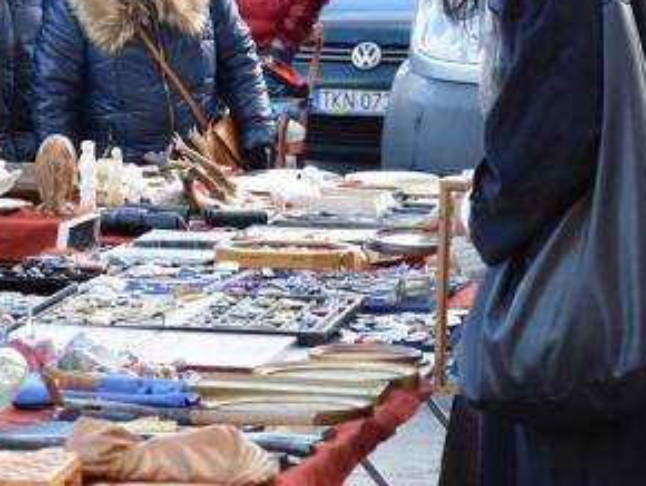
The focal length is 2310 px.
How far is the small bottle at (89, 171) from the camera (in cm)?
669.9
